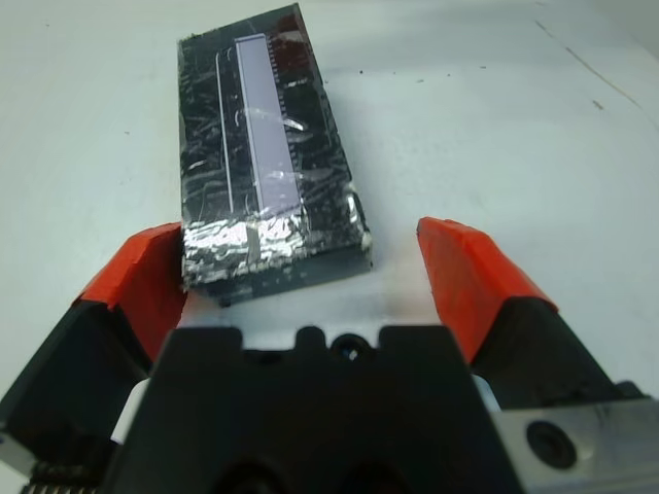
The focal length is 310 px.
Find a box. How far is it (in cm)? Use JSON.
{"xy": [275, 223], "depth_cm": 9.7}
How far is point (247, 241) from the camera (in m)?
0.10
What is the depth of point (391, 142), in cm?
14.1
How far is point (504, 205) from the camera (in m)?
0.12
